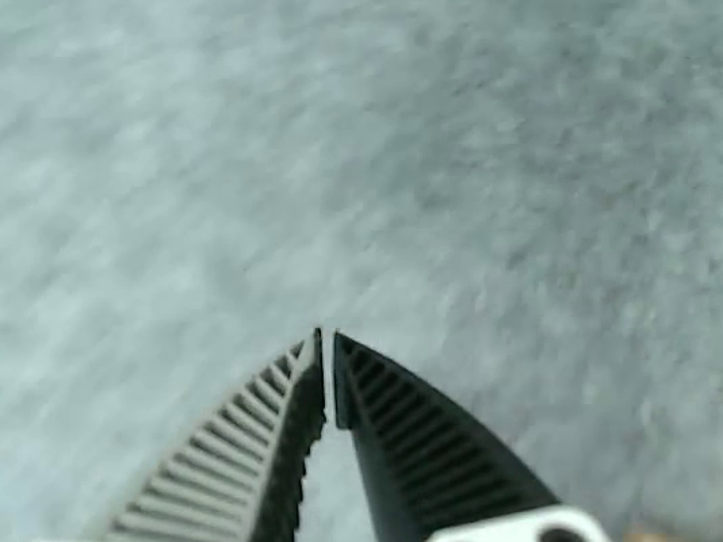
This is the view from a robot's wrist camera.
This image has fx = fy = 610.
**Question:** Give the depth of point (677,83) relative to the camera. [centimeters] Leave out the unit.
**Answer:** 16.1

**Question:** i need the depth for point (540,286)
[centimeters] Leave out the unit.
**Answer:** 17.4

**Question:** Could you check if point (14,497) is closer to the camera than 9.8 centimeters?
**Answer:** No.

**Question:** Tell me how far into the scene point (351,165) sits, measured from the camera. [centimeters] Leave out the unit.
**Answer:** 16.2

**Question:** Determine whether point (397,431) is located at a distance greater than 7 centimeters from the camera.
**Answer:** Yes.

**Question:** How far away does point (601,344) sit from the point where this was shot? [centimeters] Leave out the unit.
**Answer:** 18.0

